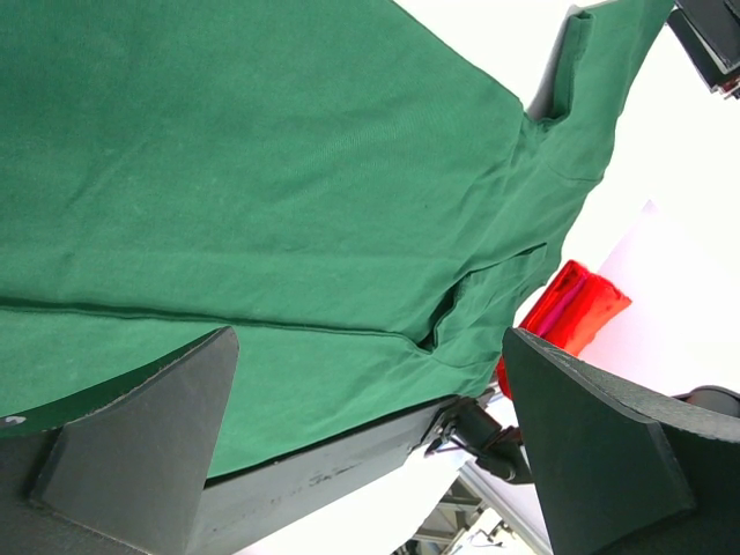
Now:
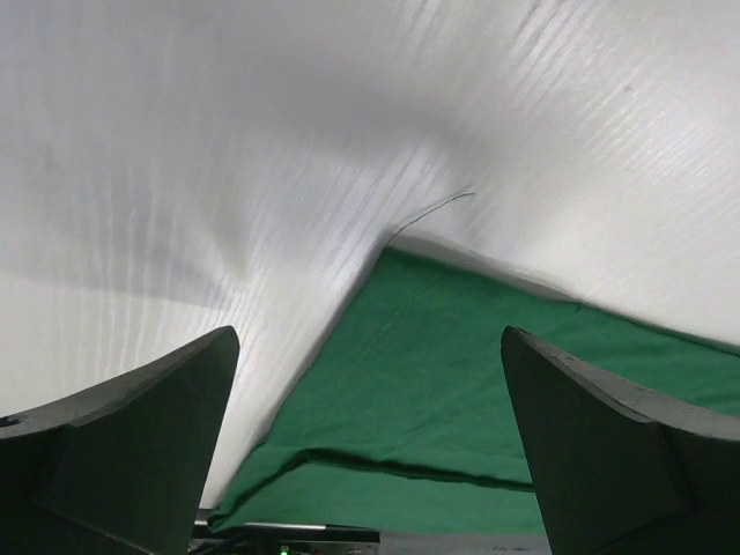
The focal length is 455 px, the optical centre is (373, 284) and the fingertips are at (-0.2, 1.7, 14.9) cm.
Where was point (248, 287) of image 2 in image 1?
out of view
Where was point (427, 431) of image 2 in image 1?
[103, 201]
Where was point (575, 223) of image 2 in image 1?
out of view
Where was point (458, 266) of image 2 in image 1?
out of view
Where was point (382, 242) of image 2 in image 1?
out of view
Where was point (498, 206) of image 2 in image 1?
out of view
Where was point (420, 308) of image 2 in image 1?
out of view
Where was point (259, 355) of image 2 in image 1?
out of view
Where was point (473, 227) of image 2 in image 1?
out of view
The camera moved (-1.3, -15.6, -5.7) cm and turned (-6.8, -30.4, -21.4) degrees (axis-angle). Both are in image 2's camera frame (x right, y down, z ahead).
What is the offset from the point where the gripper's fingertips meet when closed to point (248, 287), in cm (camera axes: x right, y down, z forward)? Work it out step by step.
Match in image 1: out of view, so can't triangulate
Depth by eye ~ 15.1 cm
Right of the camera = (x - centre x) * depth / focal length = (248 - 373) * 15.1 / 455 = -4.1 cm
Down from the camera = (y - centre y) * depth / focal length = (287 - 284) * 15.1 / 455 = 0.1 cm
Offset = (right, down, depth) - fingertips = (-4.1, 0.1, 15.1) - (-0.2, 1.7, 14.9) = (-3.9, -1.6, 0.2) cm
If I closed now, would that point be between the fingertips? maybe
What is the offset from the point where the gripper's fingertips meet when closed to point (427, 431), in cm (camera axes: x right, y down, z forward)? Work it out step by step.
Match in image 1: (103, 201)
Lens distortion: small
Without the rotation = (103, 201) rotated by (6.8, 30.4, 21.4) degrees = (414, 115)
Shift in y = 115 - 431 = -316 px
Pixels from centre = 115 - 284 = -169 px
Depth = (focal length * move down - pixels from centre * move ahead) / shift = (455 * (-15.6) - (-169) * (-5.7)) / (-316) = (-7098 - 963.3) / (-316) = -8061.3 / (-316) = 25.5 cm
Right of the camera = (x - centre x) * depth / focal length = (427 - 373) * 25.5 / 455 = 3.0 cm
Down from the camera = (y - centre y) * depth / focal length = (431 - 284) * 25.5 / 455 = 8.2 cm
Offset = (right, down, depth) - fingertips = (3.0, 8.2, 25.5) - (-0.2, 1.7, 14.9) = (3.2, 6.5, 10.6) cm
If I closed now, would that point be between the fingertips? no
